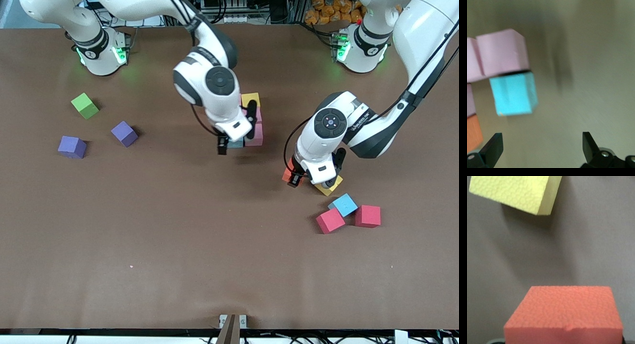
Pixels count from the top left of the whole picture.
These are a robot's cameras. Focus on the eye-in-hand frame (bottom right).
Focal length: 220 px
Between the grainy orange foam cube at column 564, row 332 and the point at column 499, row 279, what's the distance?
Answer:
about 16.5 cm
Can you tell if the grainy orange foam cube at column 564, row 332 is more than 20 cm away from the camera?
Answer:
no
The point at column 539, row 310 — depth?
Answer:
about 13.2 cm
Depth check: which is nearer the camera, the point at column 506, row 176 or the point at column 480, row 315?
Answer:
the point at column 506, row 176
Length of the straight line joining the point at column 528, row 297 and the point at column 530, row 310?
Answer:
about 2.1 cm
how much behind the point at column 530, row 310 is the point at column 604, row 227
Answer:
about 9.8 cm
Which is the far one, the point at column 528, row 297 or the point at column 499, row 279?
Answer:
the point at column 499, row 279
